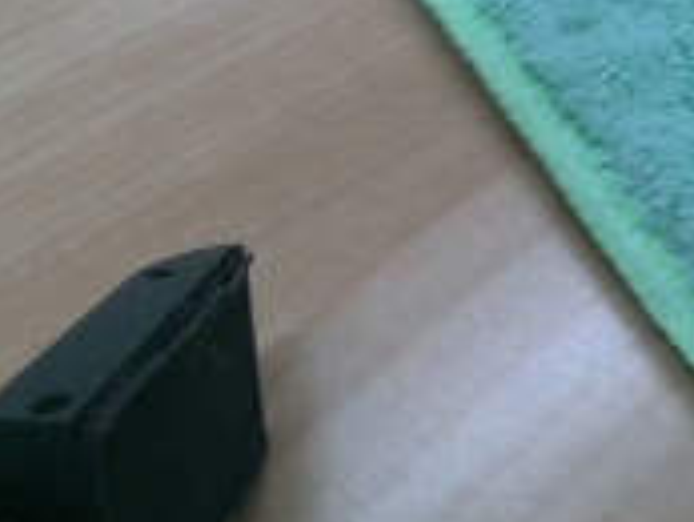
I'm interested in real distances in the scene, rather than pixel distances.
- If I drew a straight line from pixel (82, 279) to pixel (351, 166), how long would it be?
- 3.7 centimetres
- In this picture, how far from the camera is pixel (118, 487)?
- 7.0 centimetres
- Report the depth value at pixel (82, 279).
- 12.0 centimetres
